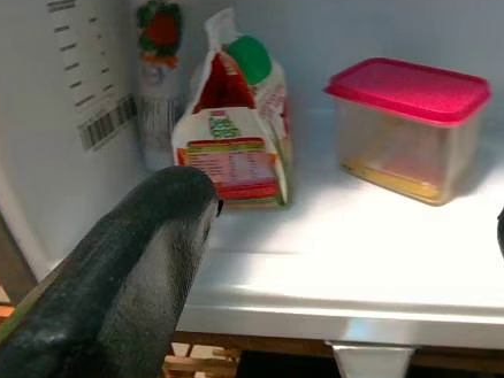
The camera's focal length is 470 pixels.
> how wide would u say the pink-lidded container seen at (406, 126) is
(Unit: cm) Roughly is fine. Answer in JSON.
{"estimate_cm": 9}
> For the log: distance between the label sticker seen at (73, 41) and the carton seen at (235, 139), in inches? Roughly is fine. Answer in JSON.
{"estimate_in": 4}
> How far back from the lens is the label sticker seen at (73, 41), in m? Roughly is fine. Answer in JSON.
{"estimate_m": 0.26}
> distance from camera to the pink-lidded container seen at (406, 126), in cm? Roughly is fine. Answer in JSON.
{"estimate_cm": 28}
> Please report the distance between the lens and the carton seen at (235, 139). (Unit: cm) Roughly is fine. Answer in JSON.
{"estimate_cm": 28}
